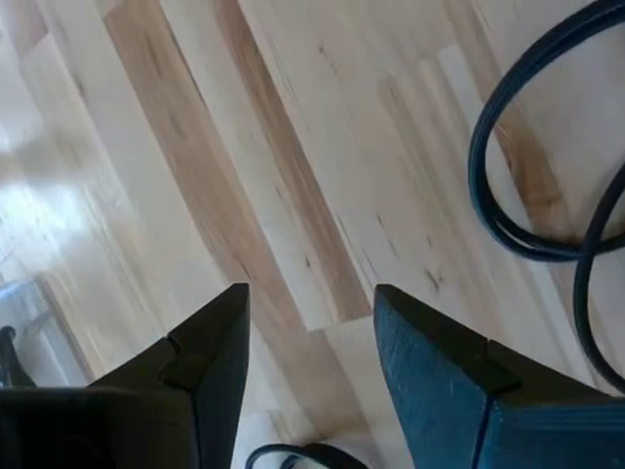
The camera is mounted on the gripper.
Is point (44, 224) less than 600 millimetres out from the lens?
Yep.
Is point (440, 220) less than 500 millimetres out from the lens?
Yep.
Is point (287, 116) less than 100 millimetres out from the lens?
Nope.
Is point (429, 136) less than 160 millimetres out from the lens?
Nope.
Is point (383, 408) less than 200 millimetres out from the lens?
Nope.
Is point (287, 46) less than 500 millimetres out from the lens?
Yep.
